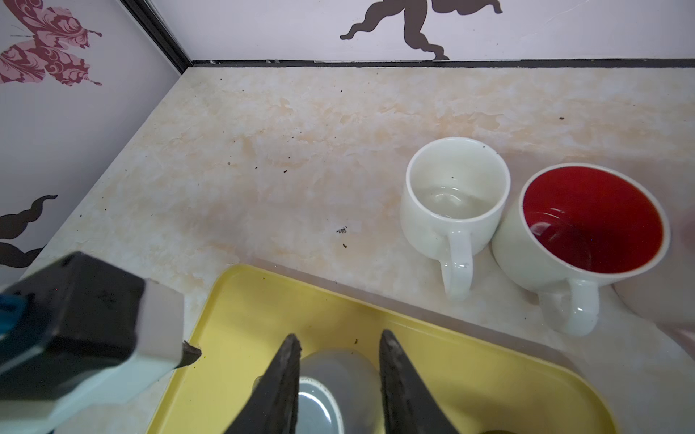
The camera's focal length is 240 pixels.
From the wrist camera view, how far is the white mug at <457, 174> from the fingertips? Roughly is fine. 23 centimetres
